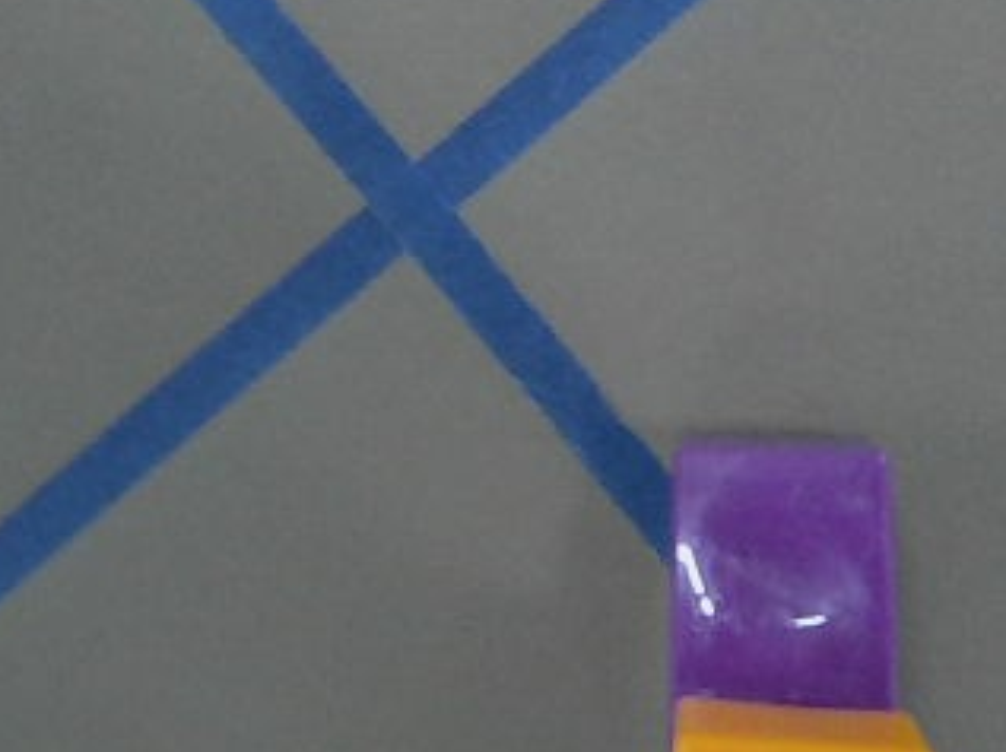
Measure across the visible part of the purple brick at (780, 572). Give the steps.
Real size ≈ 3.1 cm
Edges: (671, 572), (893, 572)
Size in the image = 893 - 671 = 222 px
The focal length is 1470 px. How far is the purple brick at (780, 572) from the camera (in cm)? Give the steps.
Distance = focal length * real size / size in the image = 1470 * 3.1 / 222 = 20.5 cm
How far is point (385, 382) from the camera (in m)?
0.235
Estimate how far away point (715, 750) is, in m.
0.171
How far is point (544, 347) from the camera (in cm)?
23.3
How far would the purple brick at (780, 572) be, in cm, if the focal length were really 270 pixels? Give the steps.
Distance = focal length * real size / size in the image = 270 * 3.1 / 222 = 3.8 cm
